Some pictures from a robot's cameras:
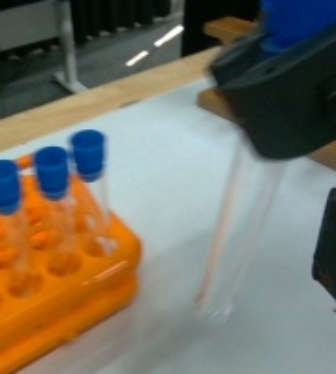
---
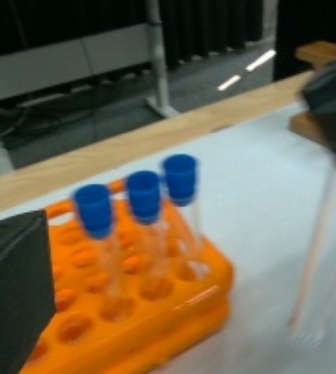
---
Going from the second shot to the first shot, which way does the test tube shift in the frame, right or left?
left
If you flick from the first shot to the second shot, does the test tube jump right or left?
right
